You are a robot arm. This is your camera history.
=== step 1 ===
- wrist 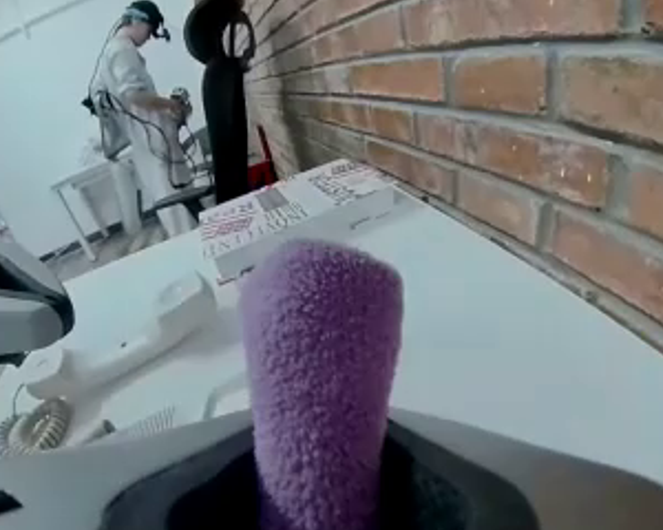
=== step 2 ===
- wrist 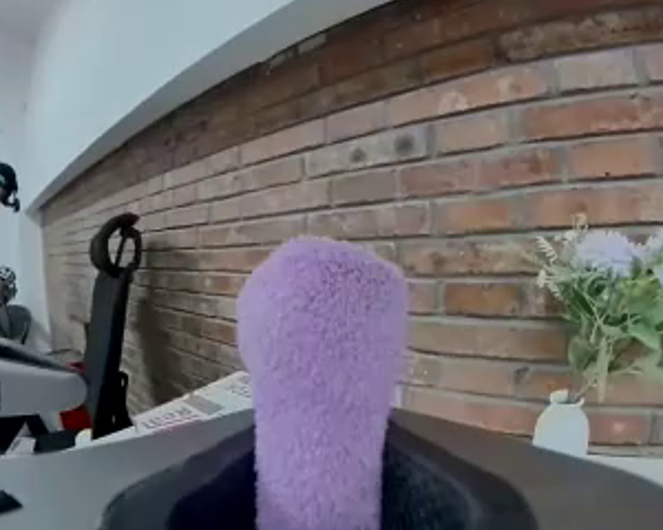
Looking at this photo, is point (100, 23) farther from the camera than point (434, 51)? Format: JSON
{"value": true}
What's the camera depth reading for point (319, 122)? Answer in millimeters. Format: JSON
{"value_mm": 581}
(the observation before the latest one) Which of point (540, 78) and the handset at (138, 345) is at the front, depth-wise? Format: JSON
{"value": "point (540, 78)"}
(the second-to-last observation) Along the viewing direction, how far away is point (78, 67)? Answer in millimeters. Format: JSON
{"value_mm": 2157}
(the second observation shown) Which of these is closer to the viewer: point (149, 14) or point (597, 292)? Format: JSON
{"value": "point (597, 292)"}
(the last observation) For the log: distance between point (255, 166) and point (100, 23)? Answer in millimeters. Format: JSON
{"value_mm": 937}
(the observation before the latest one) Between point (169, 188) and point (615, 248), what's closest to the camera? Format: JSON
{"value": "point (615, 248)"}
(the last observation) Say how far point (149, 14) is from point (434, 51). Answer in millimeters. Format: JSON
{"value_mm": 740}
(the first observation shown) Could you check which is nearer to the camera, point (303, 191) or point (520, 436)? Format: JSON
{"value": "point (520, 436)"}
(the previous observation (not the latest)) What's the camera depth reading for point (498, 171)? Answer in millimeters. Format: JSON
{"value_mm": 283}
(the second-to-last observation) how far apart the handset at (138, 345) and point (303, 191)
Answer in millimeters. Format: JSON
{"value_mm": 291}
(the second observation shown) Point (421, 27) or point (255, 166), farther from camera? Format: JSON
{"value": "point (255, 166)"}
